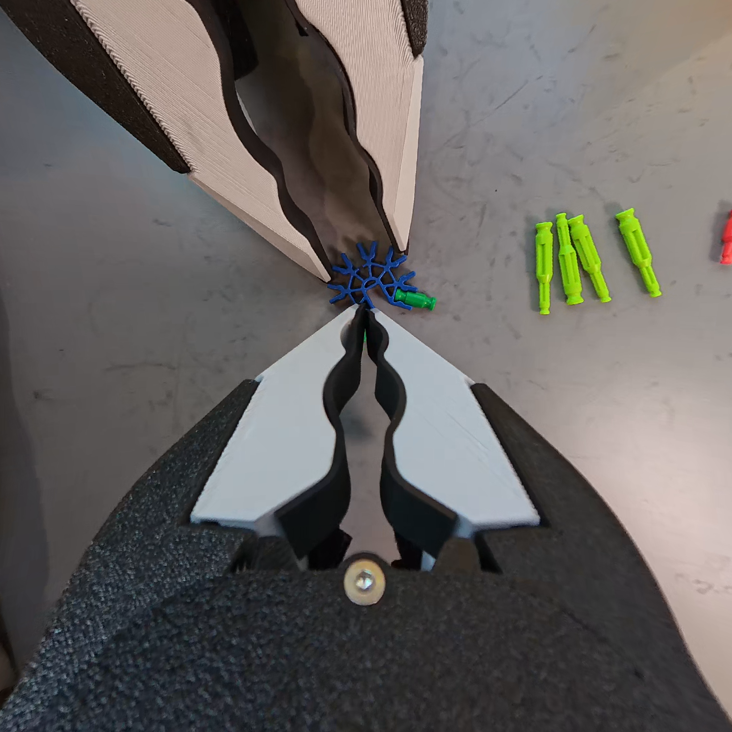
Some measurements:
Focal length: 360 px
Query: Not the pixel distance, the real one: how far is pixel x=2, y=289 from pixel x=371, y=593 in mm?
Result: It comes to 217mm.
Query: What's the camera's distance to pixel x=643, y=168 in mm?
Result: It's roughly 142mm from the lens.
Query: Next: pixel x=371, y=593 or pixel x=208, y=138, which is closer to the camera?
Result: Pixel x=371, y=593 is the nearer one.
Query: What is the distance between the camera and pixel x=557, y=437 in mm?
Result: 163mm.
